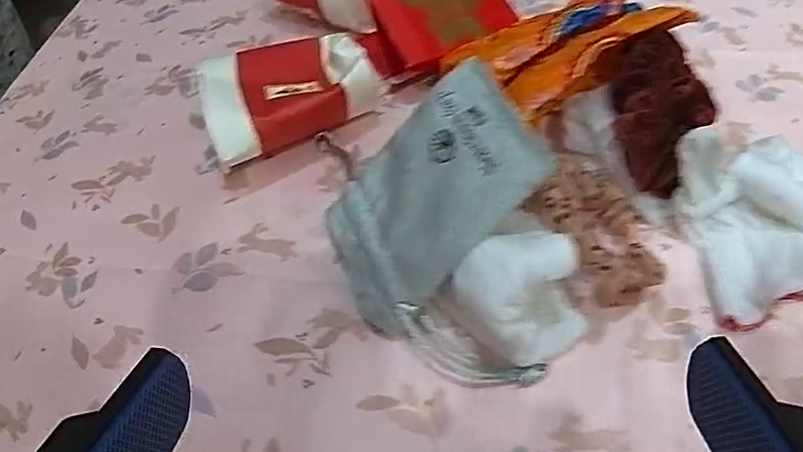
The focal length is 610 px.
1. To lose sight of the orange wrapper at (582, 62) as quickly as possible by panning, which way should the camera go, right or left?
left
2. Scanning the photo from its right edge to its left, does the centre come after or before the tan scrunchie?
after
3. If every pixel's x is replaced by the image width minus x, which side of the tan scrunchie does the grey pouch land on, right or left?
right
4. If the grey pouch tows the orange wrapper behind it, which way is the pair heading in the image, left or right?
left
